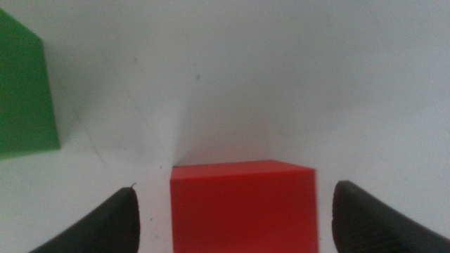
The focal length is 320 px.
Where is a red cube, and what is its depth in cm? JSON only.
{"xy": [242, 207], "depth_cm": 10.9}
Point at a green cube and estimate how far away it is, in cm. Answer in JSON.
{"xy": [24, 91], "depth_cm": 12.5}
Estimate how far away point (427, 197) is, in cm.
18.0
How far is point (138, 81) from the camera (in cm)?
15.7
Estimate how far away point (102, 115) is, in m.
0.153
